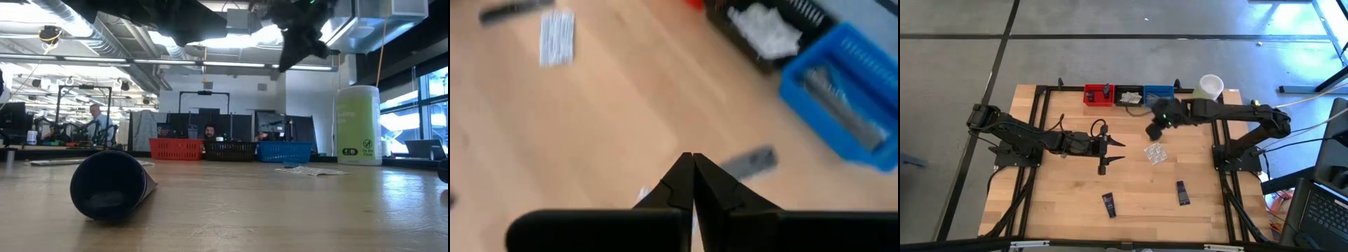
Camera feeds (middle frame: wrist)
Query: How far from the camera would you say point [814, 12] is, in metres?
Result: 0.305 metres
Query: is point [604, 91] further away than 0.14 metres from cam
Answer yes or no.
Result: yes
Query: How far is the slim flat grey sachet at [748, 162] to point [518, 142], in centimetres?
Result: 32.1 centimetres
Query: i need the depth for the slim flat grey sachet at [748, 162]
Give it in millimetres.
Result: 299 millimetres
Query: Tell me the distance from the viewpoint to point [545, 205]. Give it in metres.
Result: 0.297 metres
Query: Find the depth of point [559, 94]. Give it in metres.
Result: 0.336 metres
